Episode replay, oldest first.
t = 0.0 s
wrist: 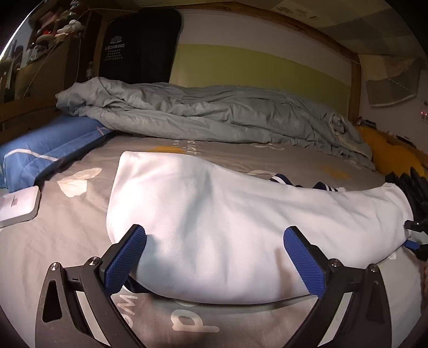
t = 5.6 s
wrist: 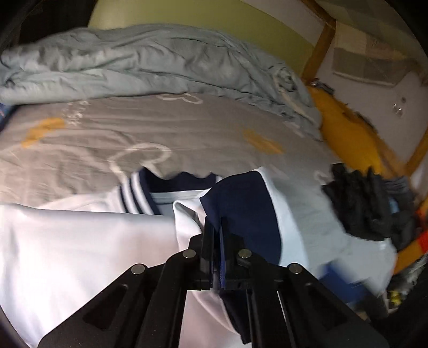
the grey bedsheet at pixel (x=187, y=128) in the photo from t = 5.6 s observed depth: 37.8 centimetres.
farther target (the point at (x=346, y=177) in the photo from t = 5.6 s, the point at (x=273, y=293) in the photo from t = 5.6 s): The point at (x=346, y=177) in the photo from t = 5.6 s.
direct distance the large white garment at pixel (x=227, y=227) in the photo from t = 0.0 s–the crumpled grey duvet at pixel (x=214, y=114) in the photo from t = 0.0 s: 57.8 centimetres.
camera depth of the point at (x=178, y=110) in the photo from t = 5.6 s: 43.2 centimetres.
